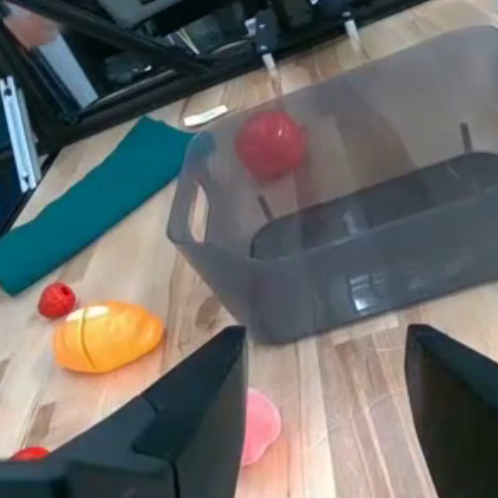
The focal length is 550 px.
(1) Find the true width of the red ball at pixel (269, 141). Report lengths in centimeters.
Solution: 4.8 cm wide.
